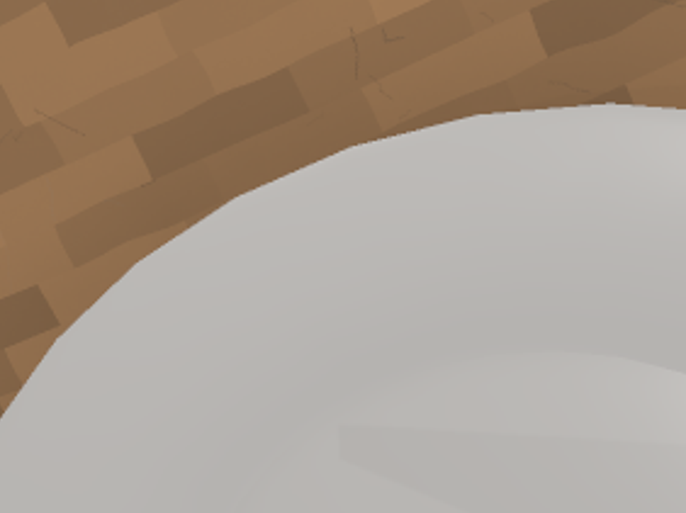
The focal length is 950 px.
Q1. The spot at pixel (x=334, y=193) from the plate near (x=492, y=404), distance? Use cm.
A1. Around 5.4 centimetres, point to point.

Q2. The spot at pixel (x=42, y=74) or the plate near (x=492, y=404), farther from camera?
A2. My answer is the plate near (x=492, y=404).

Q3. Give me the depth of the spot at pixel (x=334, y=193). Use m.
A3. I'd estimate 0.147 metres.

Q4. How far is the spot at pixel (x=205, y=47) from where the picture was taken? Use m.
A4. The spot at pixel (x=205, y=47) sits about 0.152 metres away.

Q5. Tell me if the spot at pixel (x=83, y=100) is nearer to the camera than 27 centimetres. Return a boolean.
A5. true

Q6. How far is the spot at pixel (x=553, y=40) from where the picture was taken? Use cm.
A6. The depth is 15.8 centimetres.

